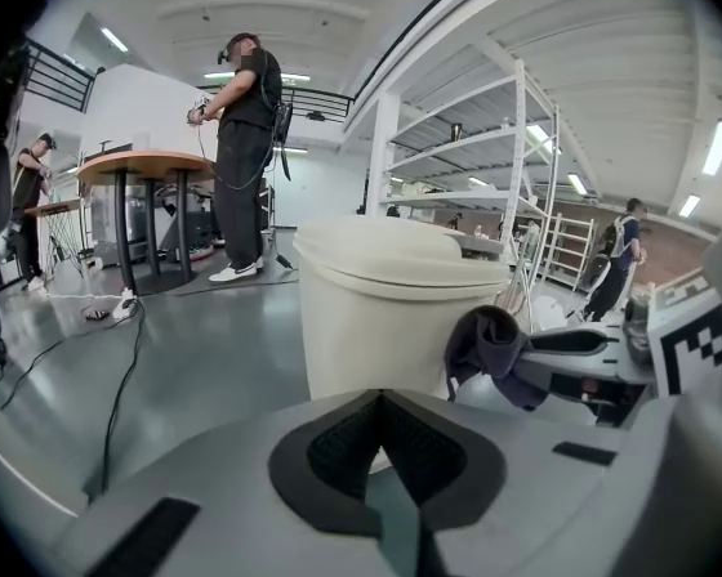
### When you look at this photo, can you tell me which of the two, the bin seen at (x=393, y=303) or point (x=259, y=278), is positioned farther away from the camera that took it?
Point (x=259, y=278)

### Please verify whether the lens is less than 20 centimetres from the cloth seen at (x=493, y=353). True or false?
True

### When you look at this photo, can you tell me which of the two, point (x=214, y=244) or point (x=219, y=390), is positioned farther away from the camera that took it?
Point (x=214, y=244)

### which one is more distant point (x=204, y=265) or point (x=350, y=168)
Point (x=350, y=168)

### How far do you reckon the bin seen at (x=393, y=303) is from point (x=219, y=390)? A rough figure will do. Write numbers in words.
Fifty-five centimetres

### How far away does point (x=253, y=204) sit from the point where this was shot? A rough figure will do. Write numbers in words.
One hundred nine centimetres

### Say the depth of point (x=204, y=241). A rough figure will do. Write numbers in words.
One hundred seventy-two centimetres

